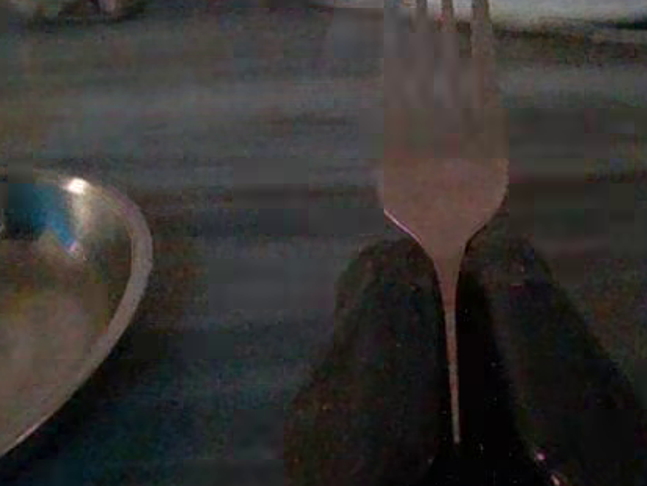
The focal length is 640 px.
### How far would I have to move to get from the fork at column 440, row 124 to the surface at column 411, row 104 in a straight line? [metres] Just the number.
0.008

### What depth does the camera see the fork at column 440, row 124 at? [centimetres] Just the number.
11.5

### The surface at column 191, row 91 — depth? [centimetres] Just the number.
34.9

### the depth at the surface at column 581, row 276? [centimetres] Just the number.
20.3

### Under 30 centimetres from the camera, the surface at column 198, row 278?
Yes

